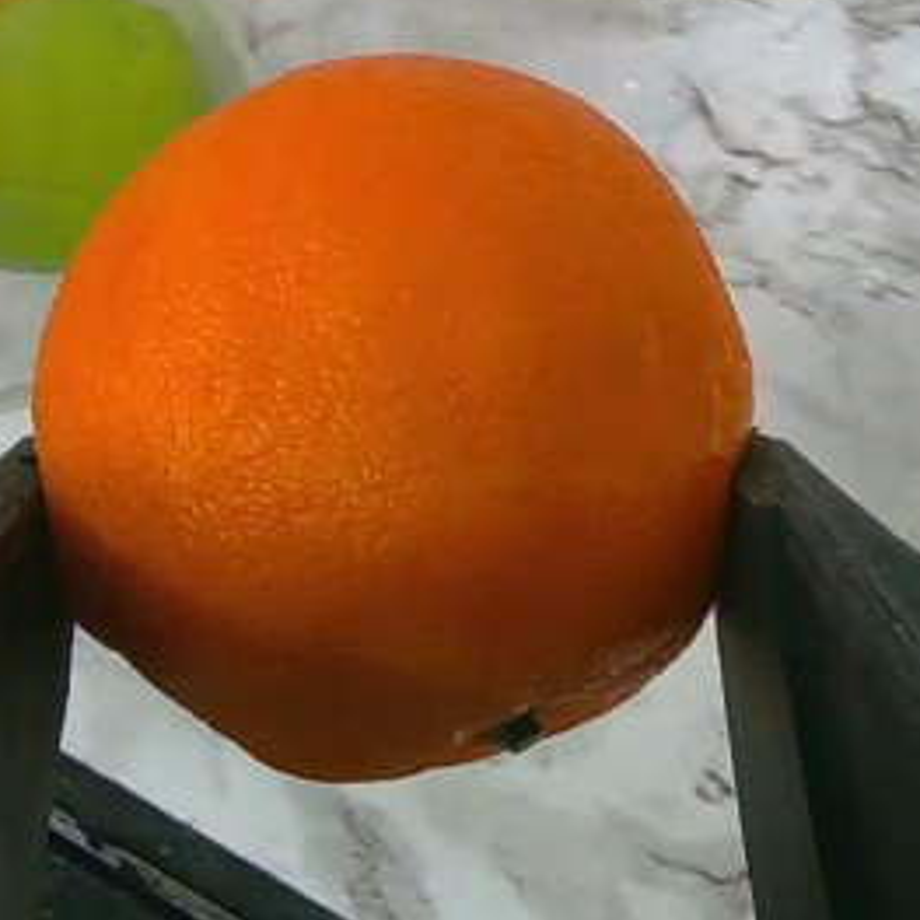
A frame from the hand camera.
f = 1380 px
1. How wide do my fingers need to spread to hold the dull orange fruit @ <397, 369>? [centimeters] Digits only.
6.6
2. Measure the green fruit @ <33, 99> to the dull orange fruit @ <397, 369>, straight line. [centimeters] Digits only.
20.4
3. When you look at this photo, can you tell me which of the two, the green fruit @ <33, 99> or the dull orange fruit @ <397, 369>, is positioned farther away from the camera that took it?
green fruit
